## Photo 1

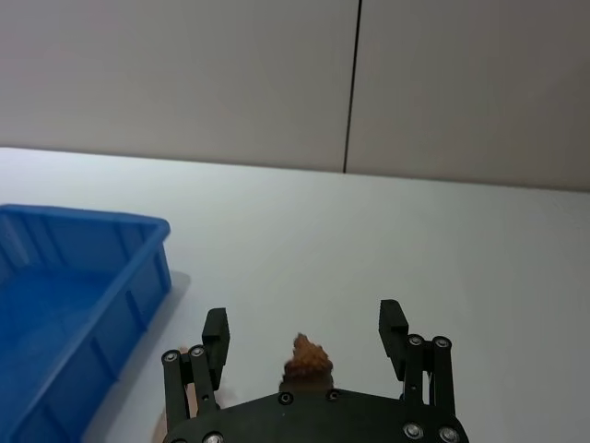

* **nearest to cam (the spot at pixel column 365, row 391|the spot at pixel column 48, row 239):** the spot at pixel column 365, row 391
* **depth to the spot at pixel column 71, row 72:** 0.53 m
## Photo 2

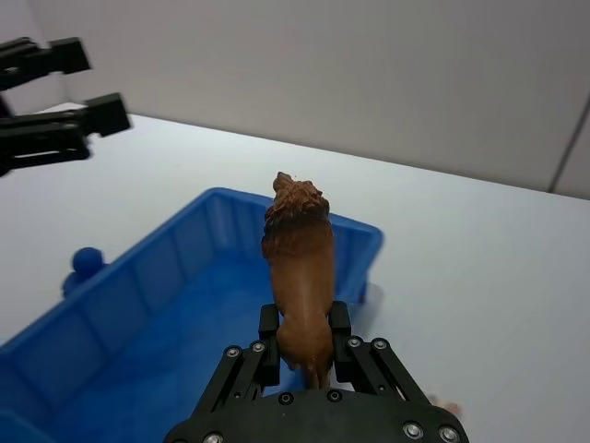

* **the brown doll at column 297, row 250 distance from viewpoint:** 0.16 m
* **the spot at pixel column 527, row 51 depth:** 0.39 m
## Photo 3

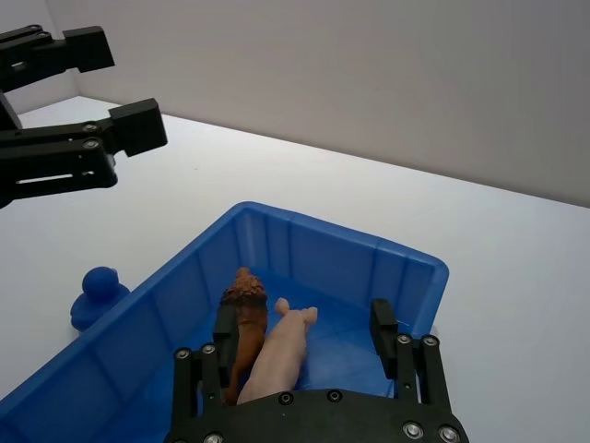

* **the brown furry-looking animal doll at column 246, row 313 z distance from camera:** 0.23 m
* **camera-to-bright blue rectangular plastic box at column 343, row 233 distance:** 0.28 m
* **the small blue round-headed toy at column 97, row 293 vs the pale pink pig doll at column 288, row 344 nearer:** the pale pink pig doll
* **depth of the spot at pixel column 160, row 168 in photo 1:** 0.55 m
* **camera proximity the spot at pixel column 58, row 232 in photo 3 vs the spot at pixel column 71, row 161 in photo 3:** the spot at pixel column 71, row 161 in photo 3
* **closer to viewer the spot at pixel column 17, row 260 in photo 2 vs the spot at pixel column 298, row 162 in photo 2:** the spot at pixel column 17, row 260 in photo 2
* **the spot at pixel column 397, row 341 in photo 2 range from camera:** 0.30 m
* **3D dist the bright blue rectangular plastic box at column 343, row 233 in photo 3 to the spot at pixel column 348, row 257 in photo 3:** 0.02 m
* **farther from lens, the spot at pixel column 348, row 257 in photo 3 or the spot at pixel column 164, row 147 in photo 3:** the spot at pixel column 164, row 147 in photo 3
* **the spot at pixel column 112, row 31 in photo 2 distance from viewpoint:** 0.64 m
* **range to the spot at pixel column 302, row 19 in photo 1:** 0.45 m
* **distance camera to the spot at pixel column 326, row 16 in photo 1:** 0.44 m
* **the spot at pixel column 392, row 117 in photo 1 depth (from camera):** 0.50 m
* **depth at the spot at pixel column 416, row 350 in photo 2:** 0.29 m
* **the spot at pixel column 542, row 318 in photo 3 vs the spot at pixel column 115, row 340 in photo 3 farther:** the spot at pixel column 542, row 318 in photo 3
